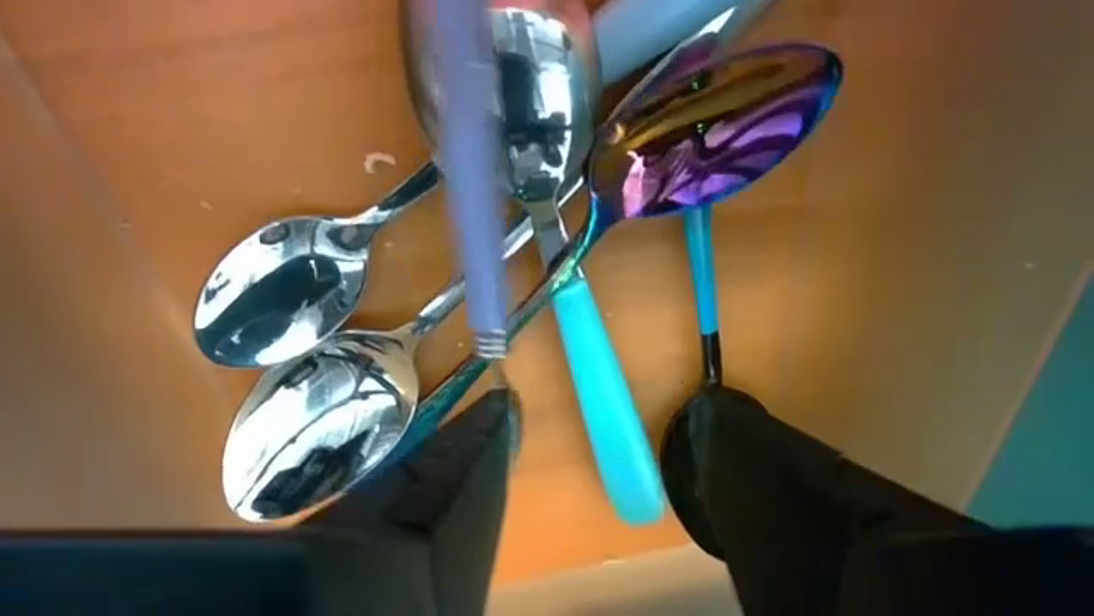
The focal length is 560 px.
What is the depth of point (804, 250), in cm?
15.7
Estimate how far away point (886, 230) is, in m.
0.156
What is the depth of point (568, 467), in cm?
19.5
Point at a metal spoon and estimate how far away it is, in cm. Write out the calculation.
Position in the image: (282, 288)
Endpoints: (287, 217), (355, 308)
Apparent size = √((355 - 287)² + (308 - 217)²) = 114 px
Actual size ≈ 2.5 cm
Depth = focal length × actual size / apparent size = 560 × 2.5 / 114 = 12.3 cm
